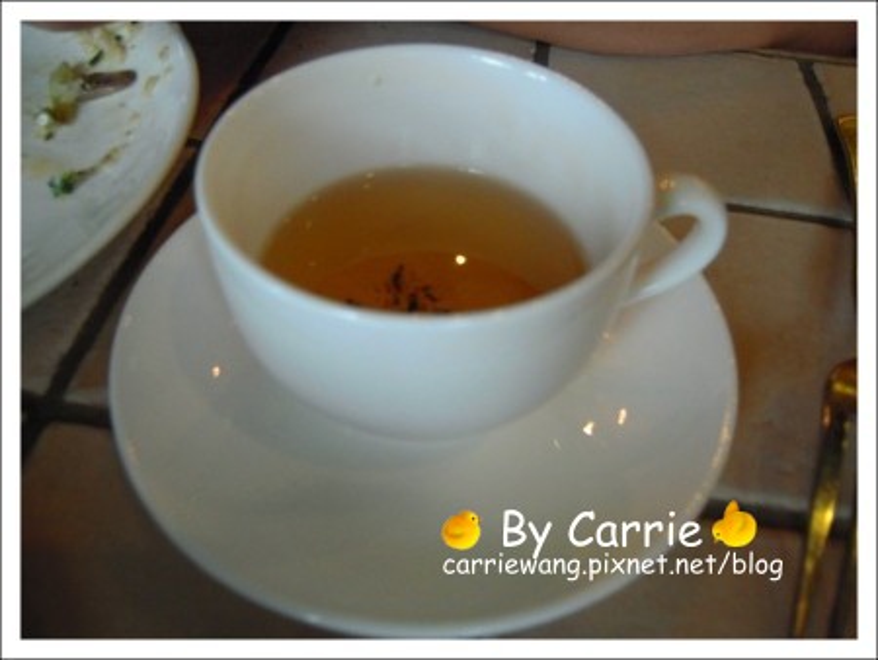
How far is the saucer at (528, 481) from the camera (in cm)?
18.7
